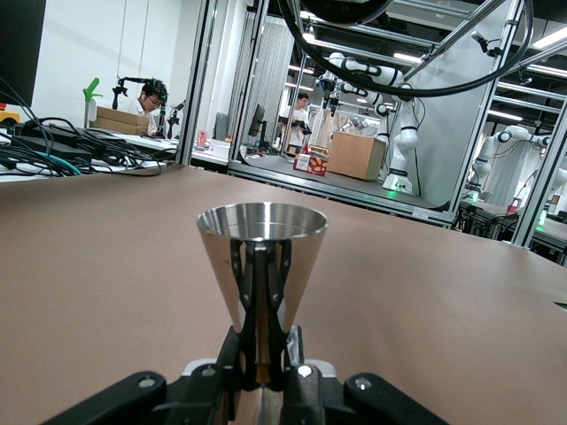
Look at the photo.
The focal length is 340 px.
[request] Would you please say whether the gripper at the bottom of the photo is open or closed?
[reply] The gripper appears to be closed around the object between its fingers.
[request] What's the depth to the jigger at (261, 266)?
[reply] 0.11 metres.
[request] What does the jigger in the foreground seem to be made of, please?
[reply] It seems to be made of shiny, polished metal.
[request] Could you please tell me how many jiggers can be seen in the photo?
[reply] One jigger.
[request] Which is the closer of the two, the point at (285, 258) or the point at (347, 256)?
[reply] The point at (285, 258).
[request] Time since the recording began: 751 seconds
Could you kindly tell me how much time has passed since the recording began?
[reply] 751 seconds.
